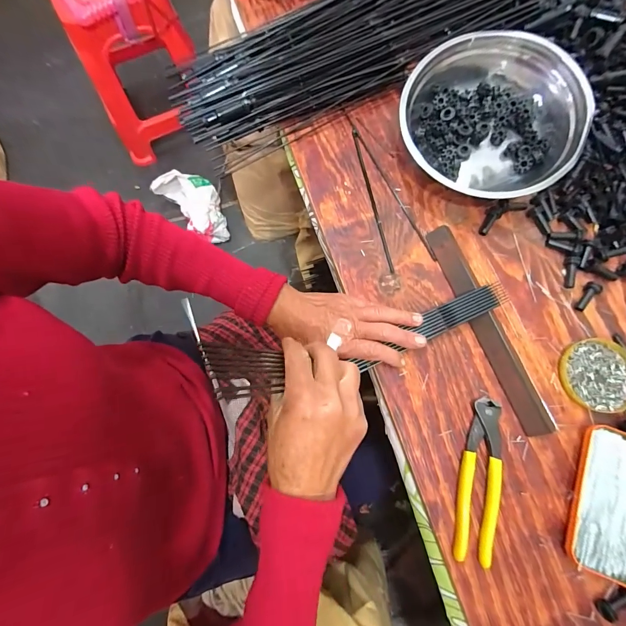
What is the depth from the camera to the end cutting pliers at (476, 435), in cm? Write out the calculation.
Edges: (493, 401), (479, 562)
Actual size across the line of sight ≈ 17.6 cm
Size in the image = √((493 - 479)² + (562 - 401)²) = 162 px
Focal length ≈ 340 px
Distance = focal length × actual size / size in the image = 340 × 17.6 / 162 = 36.9 cm
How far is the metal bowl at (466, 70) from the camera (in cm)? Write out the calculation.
Edges: (398, 112), (595, 112)
Actual size across the line of sight ≈ 25.3 cm
Size in the image = 595 - 398 = 197 px
Distance = focal length × actual size / size in the image = 340 × 25.3 / 197 = 43.7 cm
